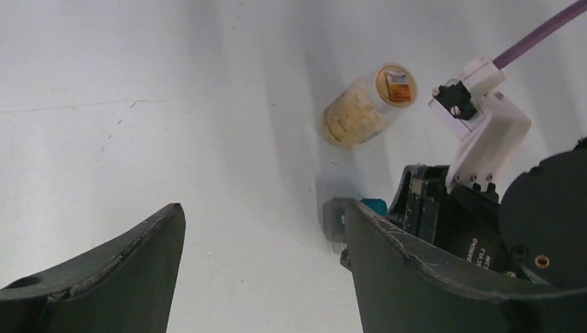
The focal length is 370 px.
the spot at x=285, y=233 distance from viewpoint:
33 centimetres
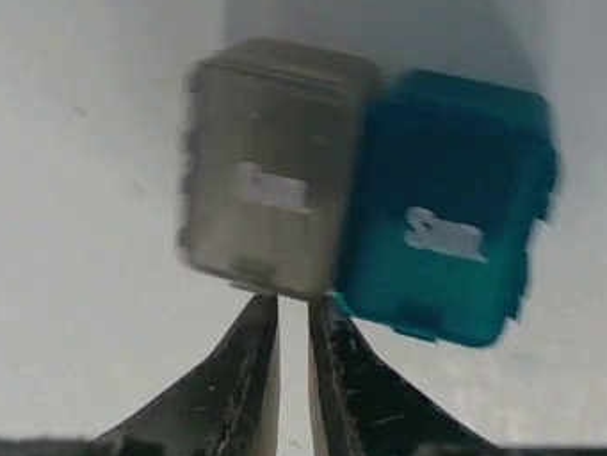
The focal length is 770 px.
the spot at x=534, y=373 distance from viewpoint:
15 centimetres
